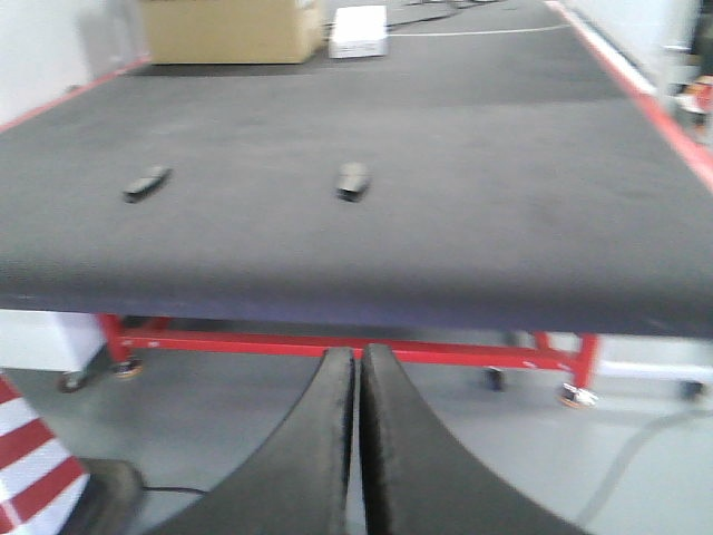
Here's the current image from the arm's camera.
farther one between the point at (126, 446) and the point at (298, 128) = the point at (126, 446)
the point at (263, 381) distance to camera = 1.5 meters
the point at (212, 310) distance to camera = 0.6 meters
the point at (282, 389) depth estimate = 1.5 meters
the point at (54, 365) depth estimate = 1.4 meters
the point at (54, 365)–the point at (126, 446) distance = 0.3 meters
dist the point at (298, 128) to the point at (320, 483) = 1.0 meters
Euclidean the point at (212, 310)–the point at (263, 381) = 1.0 meters
